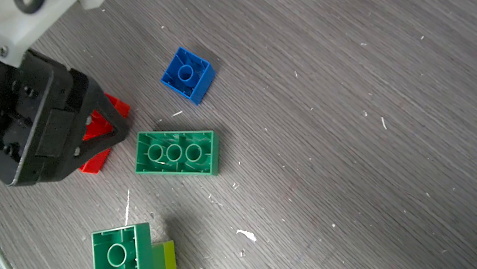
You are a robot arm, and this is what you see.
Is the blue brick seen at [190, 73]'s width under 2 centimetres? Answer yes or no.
no
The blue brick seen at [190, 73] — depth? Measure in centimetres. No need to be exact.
24 centimetres or so.
